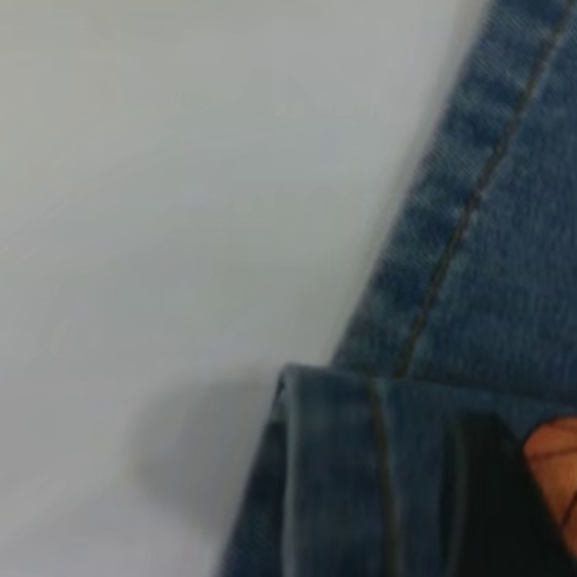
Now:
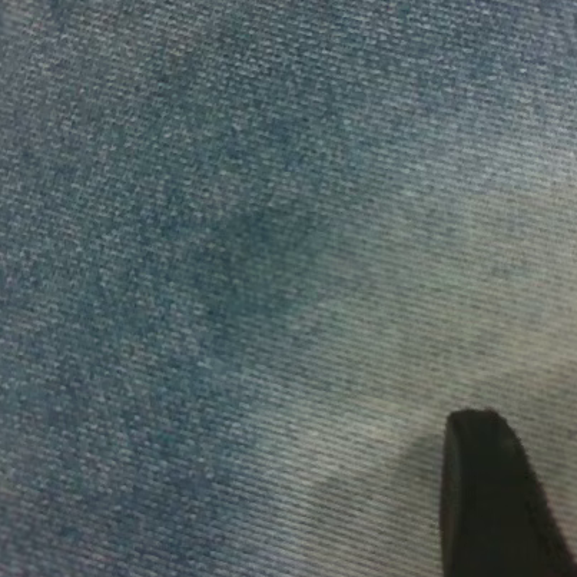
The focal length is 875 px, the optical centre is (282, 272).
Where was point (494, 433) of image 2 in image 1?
on the gripper
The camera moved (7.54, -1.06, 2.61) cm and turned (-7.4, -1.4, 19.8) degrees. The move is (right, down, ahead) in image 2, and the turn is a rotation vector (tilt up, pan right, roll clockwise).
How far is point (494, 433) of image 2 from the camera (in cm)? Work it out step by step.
In image 1: it moves with the camera, so can't triangulate
Depth by eye ≈ 11.6 cm
